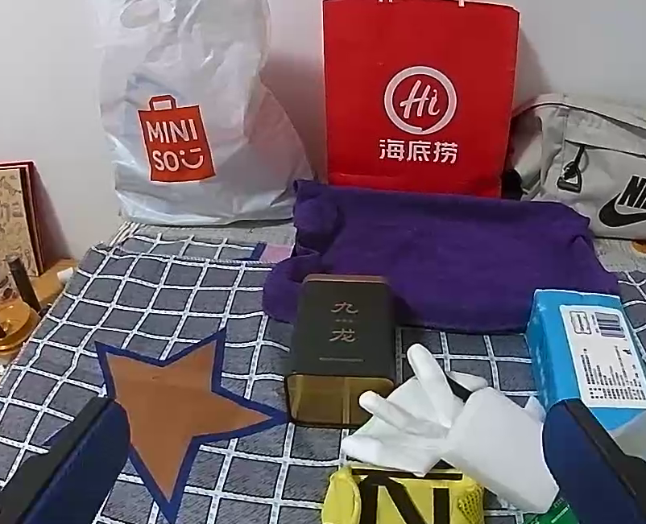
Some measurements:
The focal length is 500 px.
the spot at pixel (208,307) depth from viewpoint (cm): 49.1
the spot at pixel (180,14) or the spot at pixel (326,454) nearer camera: spot at pixel (326,454)
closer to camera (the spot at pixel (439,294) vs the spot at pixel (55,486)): spot at pixel (55,486)
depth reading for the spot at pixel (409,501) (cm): 29.7
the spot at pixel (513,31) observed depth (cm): 49.0
